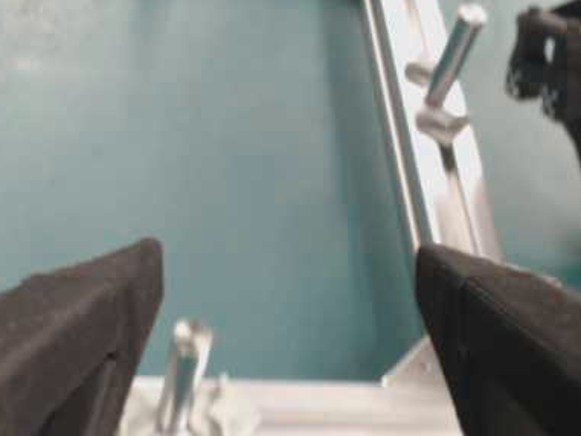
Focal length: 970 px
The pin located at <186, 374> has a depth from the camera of 11.8 in.
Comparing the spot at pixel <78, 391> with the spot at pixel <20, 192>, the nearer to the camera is the spot at pixel <78, 391>.
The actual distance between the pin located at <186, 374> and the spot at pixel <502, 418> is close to 7.0 in.
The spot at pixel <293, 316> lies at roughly 16.1 in from the camera.
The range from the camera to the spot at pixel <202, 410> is 13.2 in.
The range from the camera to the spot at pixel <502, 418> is 5.3 in.
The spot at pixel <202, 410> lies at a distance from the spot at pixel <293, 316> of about 3.3 in.
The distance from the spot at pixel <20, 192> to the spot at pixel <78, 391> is 11.6 in.
